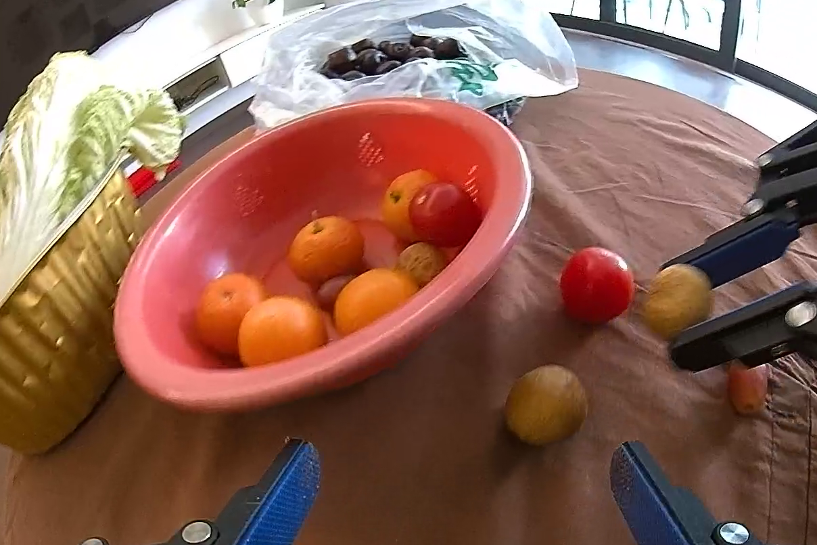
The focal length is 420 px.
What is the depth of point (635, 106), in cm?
29.6
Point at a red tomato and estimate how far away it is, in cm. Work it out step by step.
Location: (595, 279)
Edges: (588, 247), (605, 322)
Size in the image = √((605 − 588)² + (322 − 247)²) = 77 px
Physical size ≈ 3.1 cm
Depth = focal length × physical size / size in the image = 420 × 3.1 / 77 = 16.9 cm
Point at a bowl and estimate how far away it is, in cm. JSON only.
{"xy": [332, 160], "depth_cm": 22.5}
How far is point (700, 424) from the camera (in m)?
0.138
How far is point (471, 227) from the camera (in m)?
0.174
